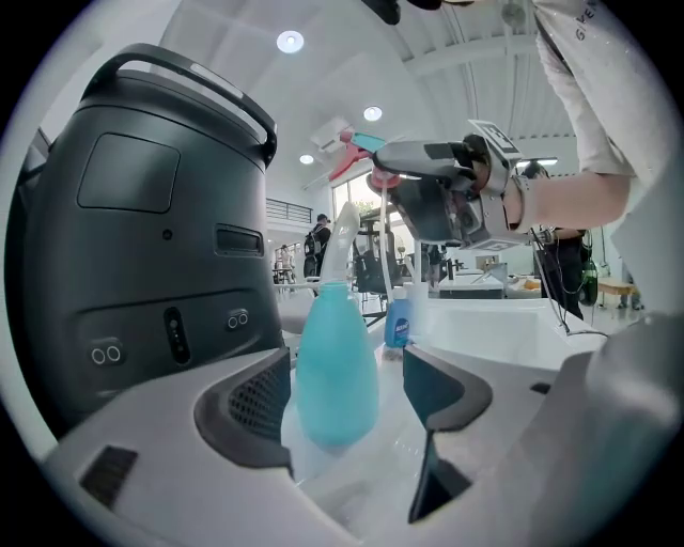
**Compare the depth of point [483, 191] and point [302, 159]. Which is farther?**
point [302, 159]

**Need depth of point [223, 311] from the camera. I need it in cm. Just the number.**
25.1

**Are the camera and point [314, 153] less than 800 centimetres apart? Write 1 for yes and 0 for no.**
1

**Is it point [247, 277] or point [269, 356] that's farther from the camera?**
point [247, 277]

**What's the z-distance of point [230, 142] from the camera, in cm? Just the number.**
25.2

